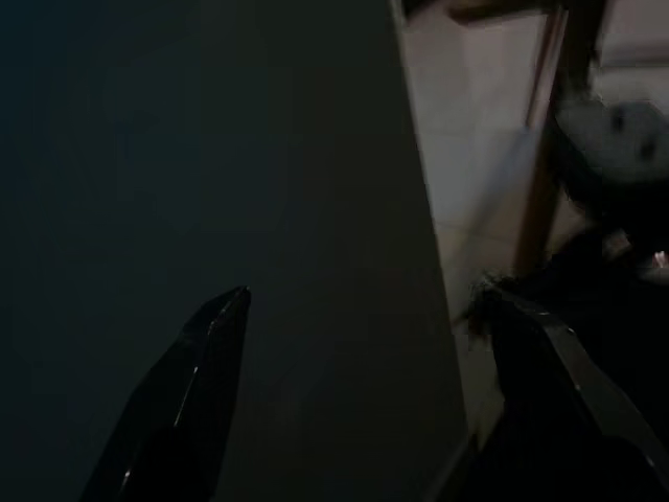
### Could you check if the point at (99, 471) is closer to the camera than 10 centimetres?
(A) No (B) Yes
B

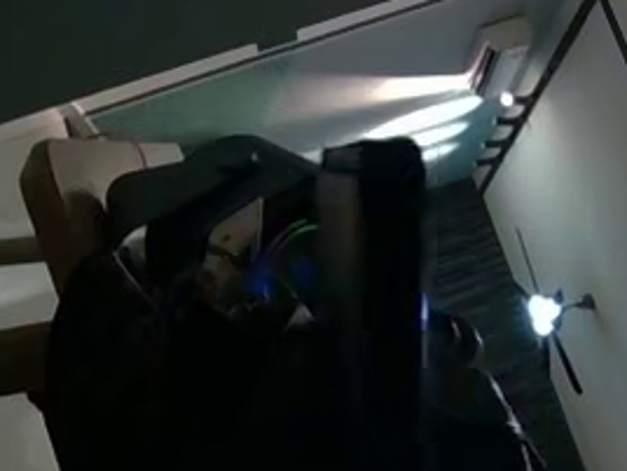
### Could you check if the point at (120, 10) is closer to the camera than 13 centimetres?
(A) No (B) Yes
A

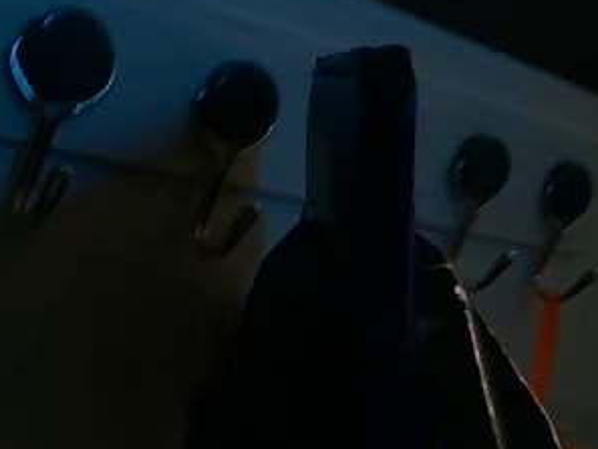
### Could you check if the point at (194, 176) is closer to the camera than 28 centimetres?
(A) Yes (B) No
A

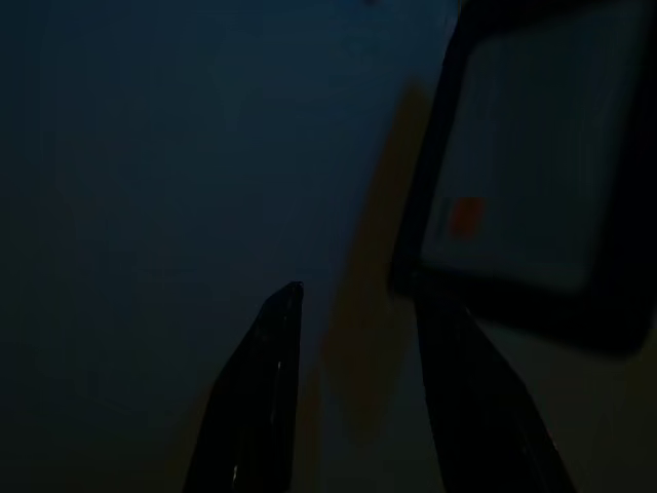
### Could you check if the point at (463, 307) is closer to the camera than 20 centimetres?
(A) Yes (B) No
A

